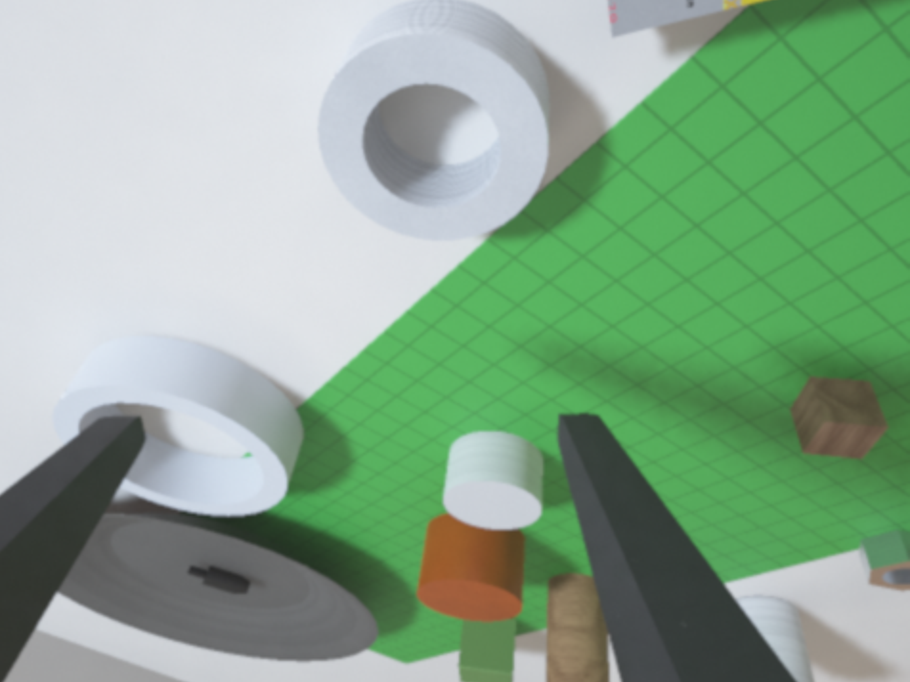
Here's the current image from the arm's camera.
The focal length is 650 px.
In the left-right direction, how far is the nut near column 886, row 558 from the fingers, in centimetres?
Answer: Right: 20.2 centimetres.
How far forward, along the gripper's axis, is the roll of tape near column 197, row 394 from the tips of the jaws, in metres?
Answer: 0.100 metres.
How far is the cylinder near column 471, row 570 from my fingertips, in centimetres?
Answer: 19.6 centimetres.
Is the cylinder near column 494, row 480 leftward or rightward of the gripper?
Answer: Right.
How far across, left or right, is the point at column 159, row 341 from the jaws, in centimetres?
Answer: Left: 8.7 centimetres.
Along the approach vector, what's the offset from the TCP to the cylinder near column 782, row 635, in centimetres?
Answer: 13.1 centimetres.
